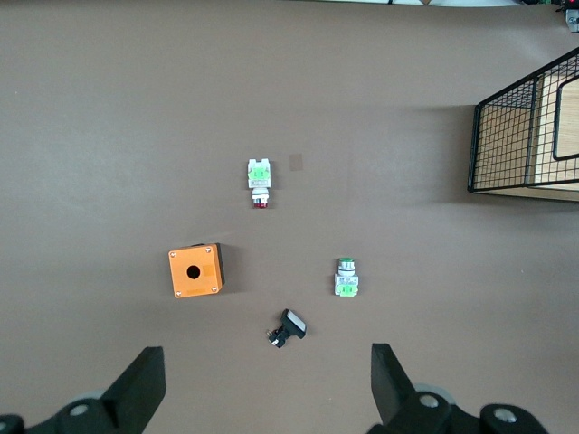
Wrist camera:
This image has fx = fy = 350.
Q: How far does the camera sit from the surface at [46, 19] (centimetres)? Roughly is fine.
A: 60
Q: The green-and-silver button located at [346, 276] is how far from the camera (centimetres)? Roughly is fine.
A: 60
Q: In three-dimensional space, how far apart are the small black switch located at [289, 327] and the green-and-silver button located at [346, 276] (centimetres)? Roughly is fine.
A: 13
